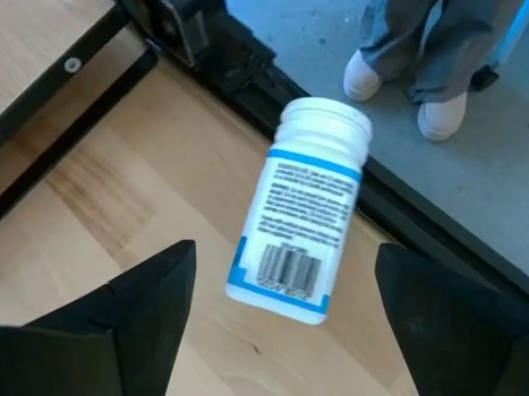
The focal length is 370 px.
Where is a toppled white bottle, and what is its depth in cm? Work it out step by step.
Location: (303, 211)
Opposite edges: (255, 193), (349, 220)
Size in pixels = √((349 - 255)² + (220 - 193)²) = 98 px
Physical size ≈ 3.9 cm
Depth = focal length × physical size / size in pixels = 370 × 3.9 / 98 = 14.7 cm
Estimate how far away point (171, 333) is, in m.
0.086
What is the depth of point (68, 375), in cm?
4.8
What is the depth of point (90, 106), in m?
0.212
